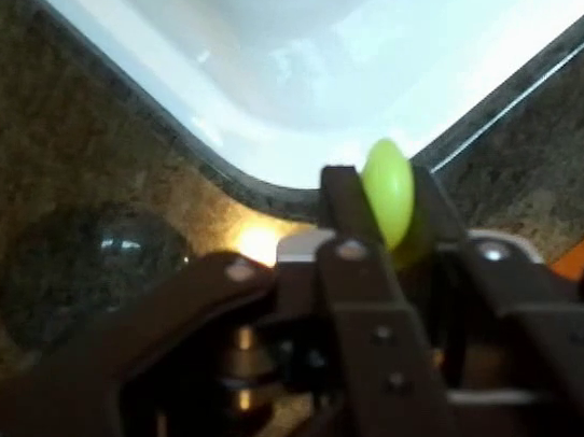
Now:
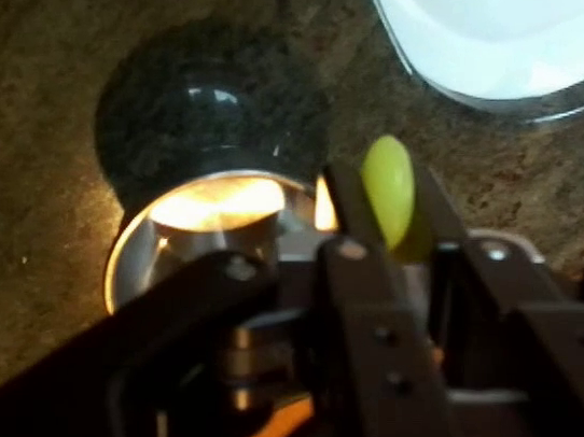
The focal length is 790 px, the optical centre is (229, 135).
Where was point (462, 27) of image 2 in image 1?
[312, 123]
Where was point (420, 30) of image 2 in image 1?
[258, 146]
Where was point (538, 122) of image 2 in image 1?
hidden
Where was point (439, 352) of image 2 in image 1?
on the gripper
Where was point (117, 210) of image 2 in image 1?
hidden
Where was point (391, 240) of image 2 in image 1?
on the gripper
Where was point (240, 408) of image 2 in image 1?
on the gripper
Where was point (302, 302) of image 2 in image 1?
on the gripper
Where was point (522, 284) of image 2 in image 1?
on the gripper
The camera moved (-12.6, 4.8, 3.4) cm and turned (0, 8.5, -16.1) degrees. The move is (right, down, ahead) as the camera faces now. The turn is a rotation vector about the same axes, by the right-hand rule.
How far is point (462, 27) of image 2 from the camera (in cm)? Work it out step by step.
Same point in image 1: (312, 123)
Lens distortion: small
Without the rotation = (312, 123) rotated by (0, -8.5, 16.1) degrees = (196, 130)
Parallax in x = 196 - 462 = -266 px
Pixels from centre = 196 - 229 = -33 px
Depth = (focal length × move right - pixels from centre × move ahead) / parallax = (790 × (-12.6) - (-33) × 3.4) / (-266) = (-9954 - (-112.2)) / (-266) = -9841.8 / (-266) = 37.0 cm
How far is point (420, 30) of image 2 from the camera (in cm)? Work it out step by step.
Same point in image 1: (258, 146)
Lens distortion: small
Without the rotation = (258, 146) rotated by (0, -8.5, 16.1) degrees = (138, 137)
Parallax in x = 138 - 420 = -282 px
Pixels from centre = 138 - 229 = -91 px
Depth = (focal length × move right - pixels from centre × move ahead) / parallax = (790 × (-12.6) - (-91) × 3.4) / (-282) = (-9954 - (-309.4)) / (-282) = -9644.6 / (-282) = 34.2 cm
